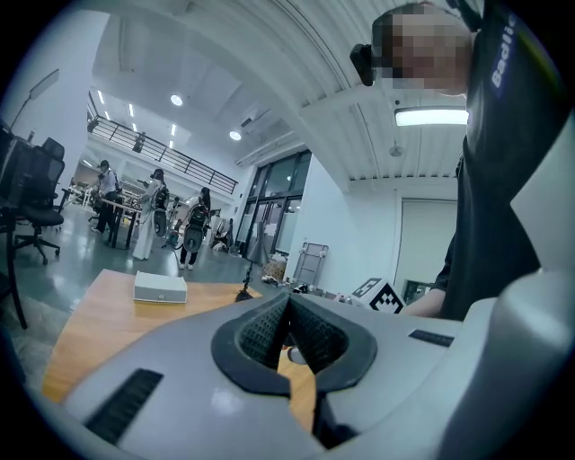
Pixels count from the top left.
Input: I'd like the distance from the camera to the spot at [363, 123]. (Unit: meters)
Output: ~1.392 m.
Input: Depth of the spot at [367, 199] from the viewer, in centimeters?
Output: ~259.3 cm.
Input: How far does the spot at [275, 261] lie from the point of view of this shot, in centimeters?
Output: ~354.5 cm.
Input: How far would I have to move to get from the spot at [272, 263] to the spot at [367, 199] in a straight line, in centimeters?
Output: ~274.5 cm.
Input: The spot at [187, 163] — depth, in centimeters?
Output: ~425.0 cm.
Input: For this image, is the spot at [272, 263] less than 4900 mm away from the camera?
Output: Yep.
